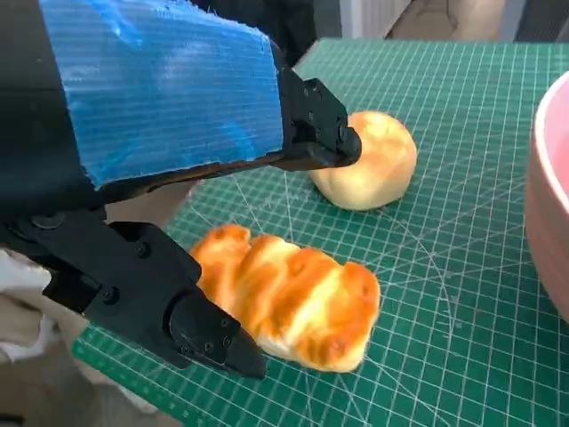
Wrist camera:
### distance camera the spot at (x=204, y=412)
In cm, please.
18.0

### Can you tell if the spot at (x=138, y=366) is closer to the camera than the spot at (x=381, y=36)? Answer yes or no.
Yes

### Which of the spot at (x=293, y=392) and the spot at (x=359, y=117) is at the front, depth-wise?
spot at (x=293, y=392)

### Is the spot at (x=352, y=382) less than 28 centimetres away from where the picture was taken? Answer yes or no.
Yes

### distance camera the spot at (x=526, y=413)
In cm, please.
15.6

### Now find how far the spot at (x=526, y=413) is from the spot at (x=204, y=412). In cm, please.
15.3

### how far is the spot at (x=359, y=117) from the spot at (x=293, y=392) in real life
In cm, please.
17.8

